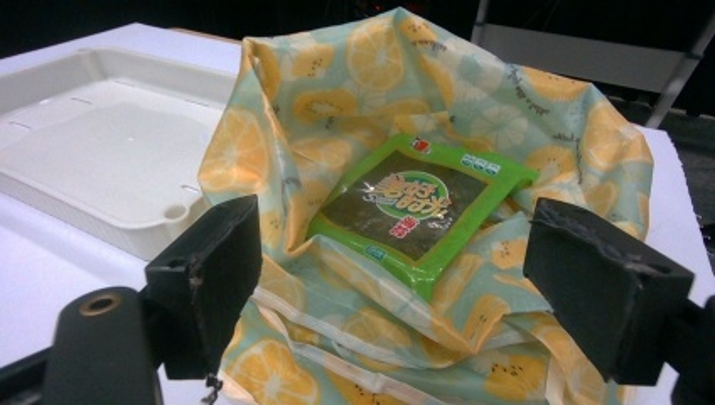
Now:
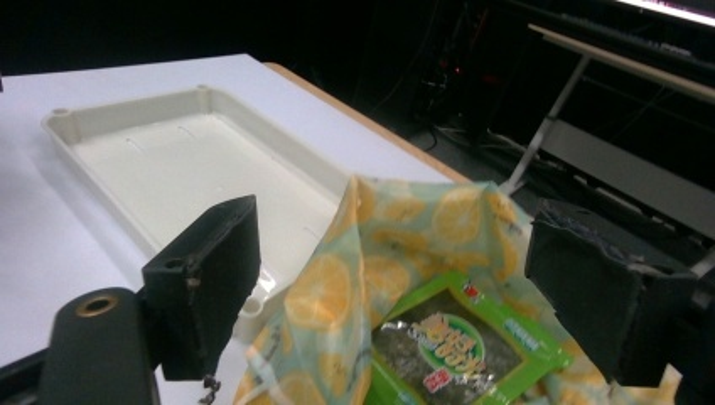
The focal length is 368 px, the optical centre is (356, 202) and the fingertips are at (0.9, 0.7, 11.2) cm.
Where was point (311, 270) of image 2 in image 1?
[217, 135]
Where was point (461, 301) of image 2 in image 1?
[413, 156]
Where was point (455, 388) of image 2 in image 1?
[424, 228]
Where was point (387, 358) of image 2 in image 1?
[345, 226]
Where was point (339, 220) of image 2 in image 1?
[237, 76]
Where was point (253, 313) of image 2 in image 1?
[179, 217]
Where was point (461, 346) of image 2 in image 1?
[422, 193]
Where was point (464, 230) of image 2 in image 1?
[388, 70]
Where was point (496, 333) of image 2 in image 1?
[455, 171]
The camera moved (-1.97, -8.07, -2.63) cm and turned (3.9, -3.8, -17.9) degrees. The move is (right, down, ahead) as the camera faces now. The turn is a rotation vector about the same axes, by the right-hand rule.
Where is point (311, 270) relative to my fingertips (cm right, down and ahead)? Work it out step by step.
Match in image 1: (217, 135)
Lens distortion: small
With the camera's turn undone = (217, 135) rotated by (-3.9, 3.8, 17.9) degrees = (268, 127)
Shift in y = 127 - 270 = -143 px
Pixels from centre = 127 - 202 = -75 px
Depth = (focal length * move down - pixels from centre * move ahead) / shift = (368 * (-8.07) - (-75) * (-2.63)) / (-143) = (-2969.76 - 197.25) / (-143) = -3167.01 / (-143) = 22.1 cm
Right of the camera = (x - centre x) * depth / focal length = (311 - 356) * 22.1 / 368 = -2.7 cm
Down from the camera = (y - centre y) * depth / focal length = (270 - 202) * 22.1 / 368 = 4.1 cm
Offset = (right, down, depth) - fingertips = (-2.7, 4.1, 22.1) - (0.9, 0.7, 11.2) = (-3.6, 3.4, 10.9) cm
Is that point where the fingertips would close? no
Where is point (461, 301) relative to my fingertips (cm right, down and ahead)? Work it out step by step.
Match in image 1: (413, 156)
Lens distortion: small
With the camera's turn undone = (413, 156) rotated by (-3.9, 3.8, 17.9) degrees = (445, 204)
Shift in y = 204 - 301 = -97 px
Pixels from centre = 204 - 202 = 2 px
Depth = (focal length * move down - pixels from centre * move ahead) / shift = (368 * (-8.07) - 2 * (-2.63)) / (-97) = (-2969.76 - (-5.26)) / (-97) = -2964.5 / (-97) = 30.6 cm
Right of the camera = (x - centre x) * depth / focal length = (461 - 356) * 30.6 / 368 = 8.7 cm
Down from the camera = (y - centre y) * depth / focal length = (301 - 202) * 30.6 / 368 = 8.2 cm
Offset = (right, down, depth) - fingertips = (8.7, 8.2, 30.6) - (0.9, 0.7, 11.2) = (7.8, 7.5, 19.4) cm
Is that point where the fingertips would close? no
